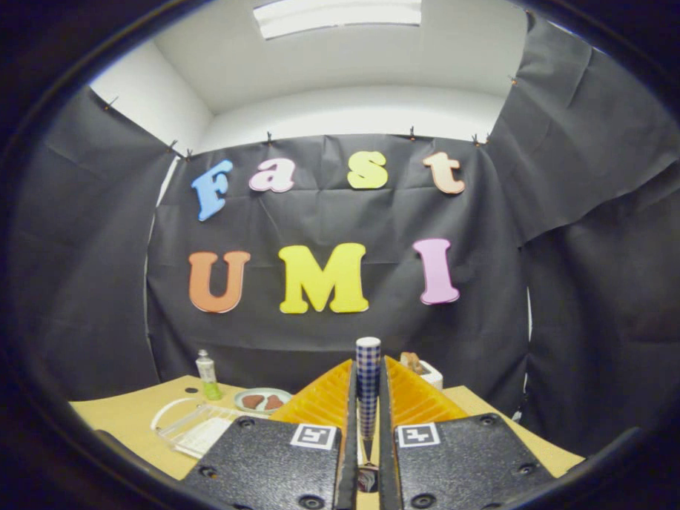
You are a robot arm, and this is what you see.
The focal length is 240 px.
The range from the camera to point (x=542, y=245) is 680 mm.
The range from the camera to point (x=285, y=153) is 1118 mm.
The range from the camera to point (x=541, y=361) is 601 mm.
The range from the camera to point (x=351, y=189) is 1043 mm.
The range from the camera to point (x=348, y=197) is 1030 mm.
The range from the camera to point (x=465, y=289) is 863 mm.
